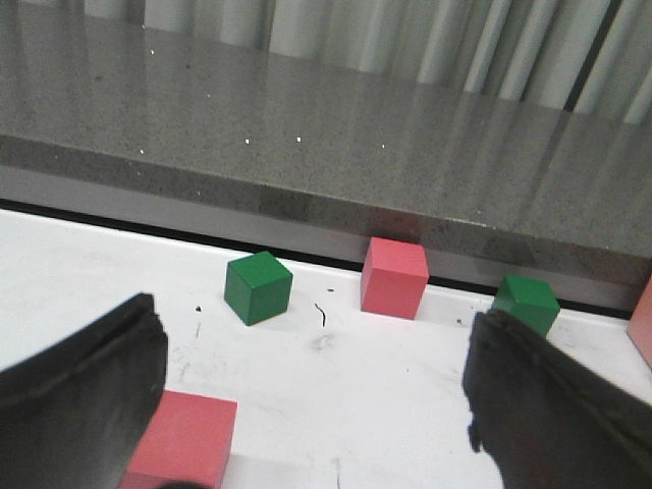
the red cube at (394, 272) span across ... 6.7 cm
